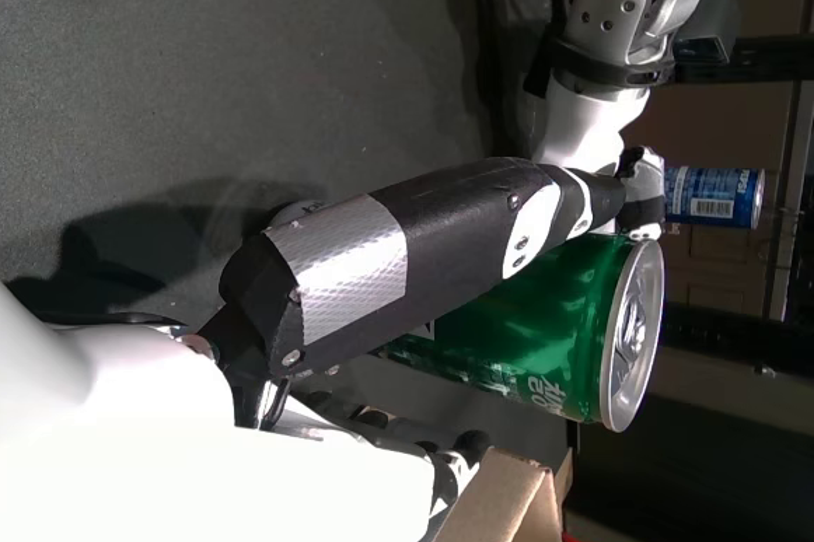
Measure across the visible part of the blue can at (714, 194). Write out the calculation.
Physical size ≈ 5.1 cm
Edges: (714, 225), (715, 168)
Size in the image = √((715 − 714)² + (225 − 168)²) = 57 px
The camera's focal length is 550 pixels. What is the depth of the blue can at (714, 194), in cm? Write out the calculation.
Distance from the camera = focal length × physical size ÷ size in the image = 550 × 5.1 ÷ 57 = 49.2 cm
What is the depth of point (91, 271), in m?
0.163
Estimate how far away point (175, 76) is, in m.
0.176
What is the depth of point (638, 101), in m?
0.301
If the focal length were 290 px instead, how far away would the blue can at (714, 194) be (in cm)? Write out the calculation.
Distance from the camera = focal length × physical size ÷ size in the image = 290 × 5.1 ÷ 57 = 25.9 cm
